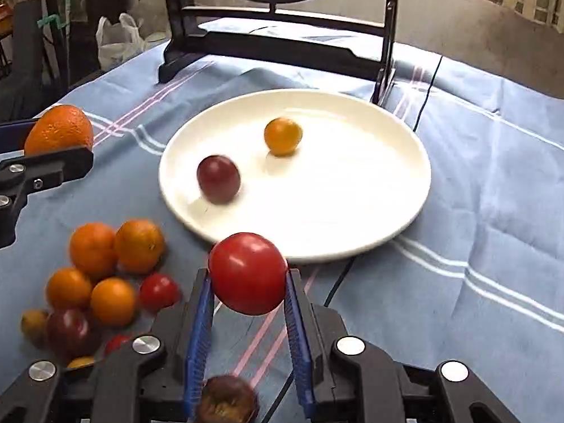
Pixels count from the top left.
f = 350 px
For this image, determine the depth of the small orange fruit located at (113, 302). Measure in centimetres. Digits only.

22.3

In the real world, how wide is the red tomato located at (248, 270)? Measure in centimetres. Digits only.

2.6

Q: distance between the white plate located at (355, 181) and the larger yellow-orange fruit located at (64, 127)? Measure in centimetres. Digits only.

25.8

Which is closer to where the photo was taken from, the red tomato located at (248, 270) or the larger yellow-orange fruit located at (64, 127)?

red tomato

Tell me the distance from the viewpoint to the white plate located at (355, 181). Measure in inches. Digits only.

12.8

